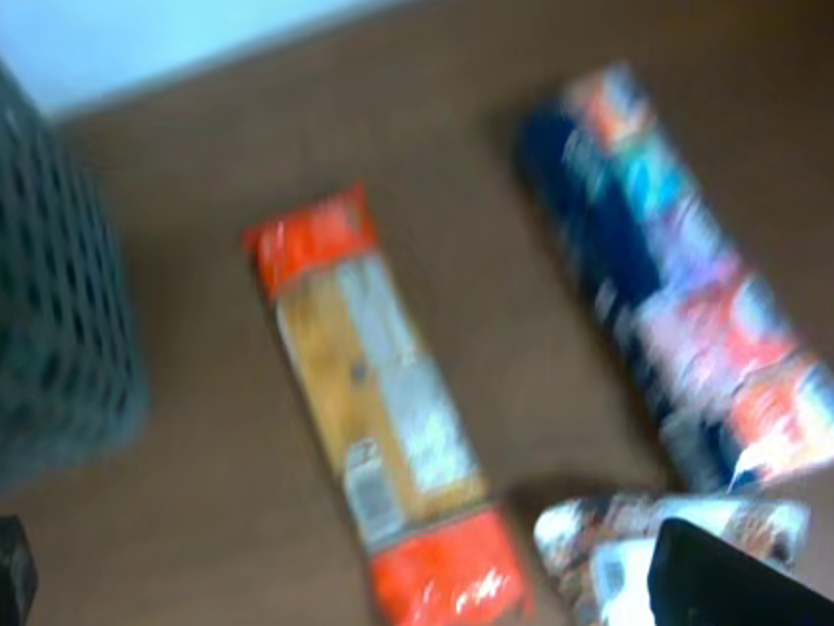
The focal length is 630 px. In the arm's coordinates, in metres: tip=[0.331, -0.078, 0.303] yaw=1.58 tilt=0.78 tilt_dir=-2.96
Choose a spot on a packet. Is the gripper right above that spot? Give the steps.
Packet: pixel (397, 449)
Going straight down, the gripper lands at: (429, 541)
Error right in the image: about -0.018 m
Error up in the image: about 0.053 m
Image right, in the arm's axes = (cos(yaw), sin(yaw)) = (cos(1.58), sin(1.58)) = (-0.009, 1.000)
Image up, in the arm's axes = (-sin(yaw), cos(yaw)) = (-1.000, -0.009)
Move = error right * image right + error up * image up = -0.018 * (-0.009, 1.000) + 0.053 * (-1.000, -0.009) = (-0.053, -0.018) m
New position = tip + move = (0.331, -0.078) + (-0.053, -0.018) = (0.278, -0.096) m
Distance to move = sqrt((-0.053)^2 + (-0.018)^2) = 0.056 m
Lined up (within 0.02 m)? 0.056 >= 0.02, so no
